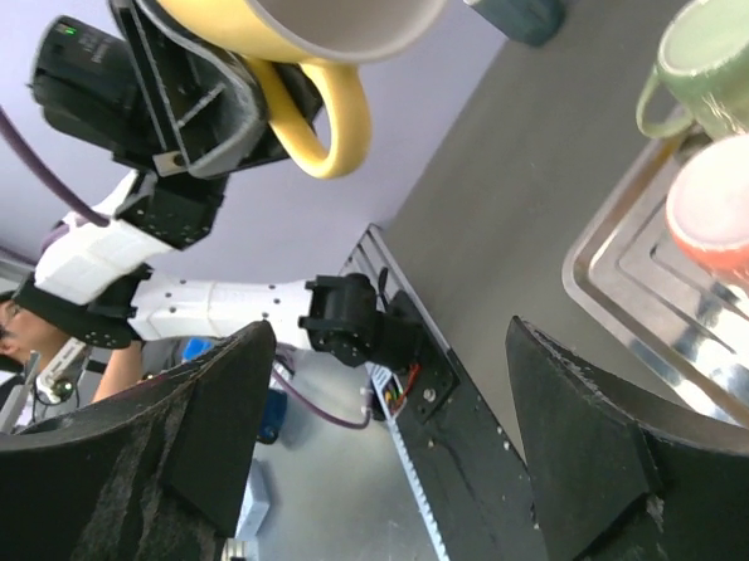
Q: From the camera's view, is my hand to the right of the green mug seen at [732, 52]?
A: No.
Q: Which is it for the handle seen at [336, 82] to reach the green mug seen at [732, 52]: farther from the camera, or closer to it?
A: Farther.
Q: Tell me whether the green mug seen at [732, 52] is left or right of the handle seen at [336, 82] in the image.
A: Right.
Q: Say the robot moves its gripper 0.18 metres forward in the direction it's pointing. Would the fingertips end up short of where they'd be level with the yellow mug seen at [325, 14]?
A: No.
